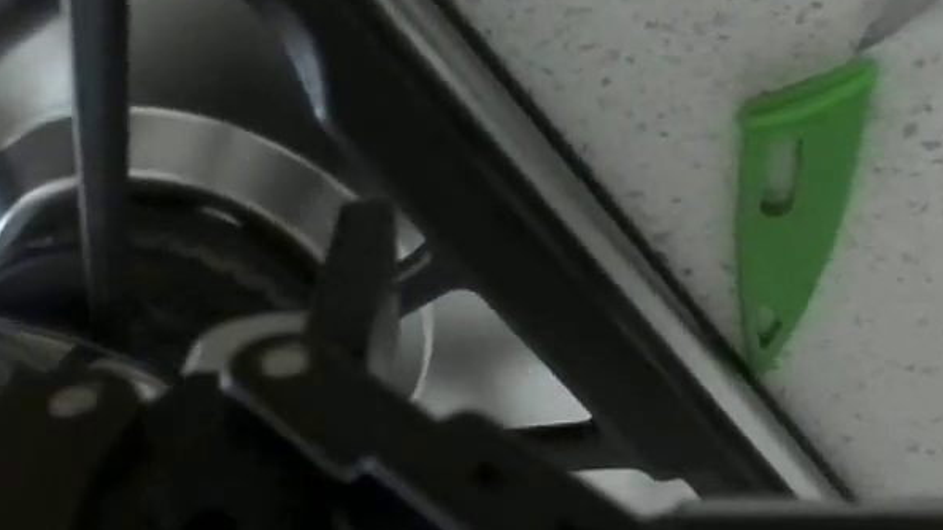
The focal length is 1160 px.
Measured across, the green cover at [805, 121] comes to 27 mm.
